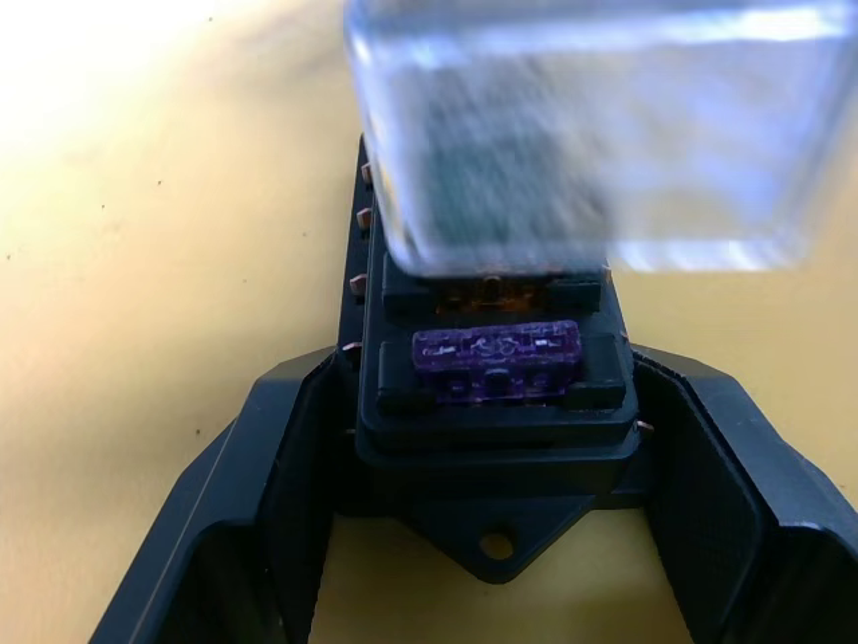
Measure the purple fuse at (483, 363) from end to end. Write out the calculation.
Real span ≈ 2.1 cm
Opposite edges: (416, 368), (580, 358)
Span in the image = √((580 − 416)² + (368 − 358)²) = 164 px
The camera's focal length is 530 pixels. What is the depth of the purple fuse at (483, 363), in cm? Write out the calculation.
Distance from the camera = focal length × real span ÷ span in the image = 530 × 2.1 ÷ 164 = 6.8 cm
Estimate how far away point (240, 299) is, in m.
0.12
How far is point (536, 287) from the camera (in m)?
0.08
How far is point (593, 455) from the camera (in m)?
0.07
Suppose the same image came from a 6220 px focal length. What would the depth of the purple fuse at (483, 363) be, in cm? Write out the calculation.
Distance from the camera = focal length × real span ÷ span in the image = 6220 × 2.1 ÷ 164 = 79.6 cm
